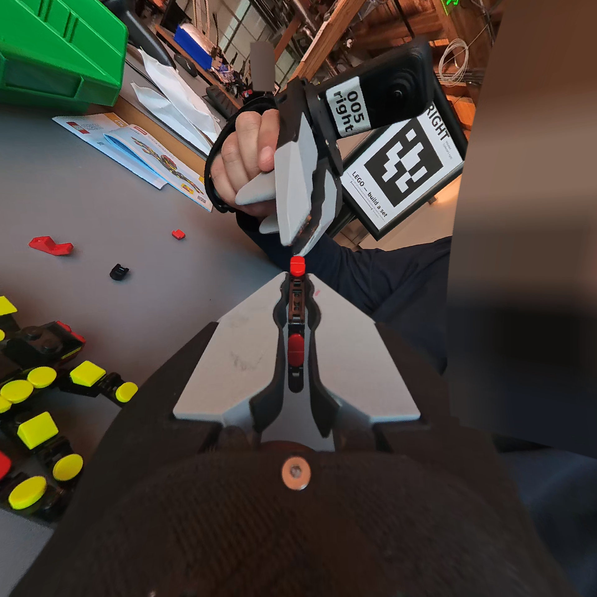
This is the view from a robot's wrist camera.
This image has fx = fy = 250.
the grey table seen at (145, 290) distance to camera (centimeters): 18.4
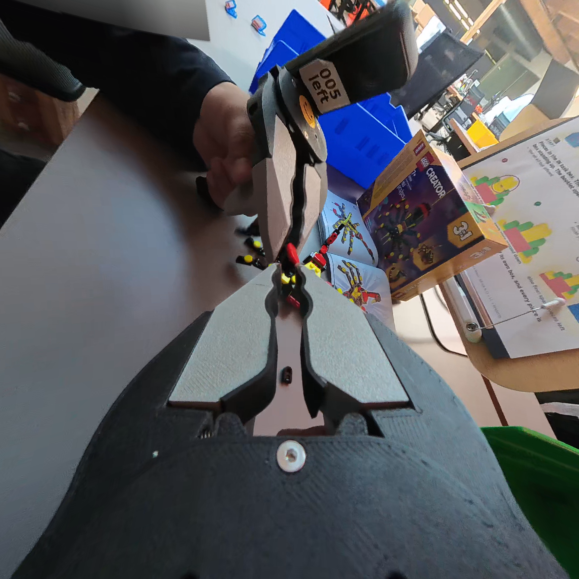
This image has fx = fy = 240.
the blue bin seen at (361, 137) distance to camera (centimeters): 40.3
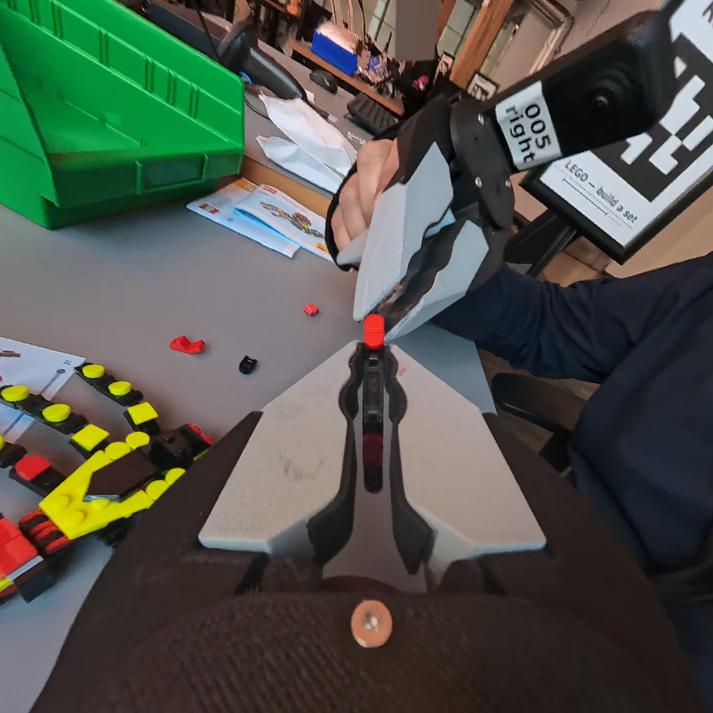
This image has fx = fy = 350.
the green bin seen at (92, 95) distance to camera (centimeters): 38.7
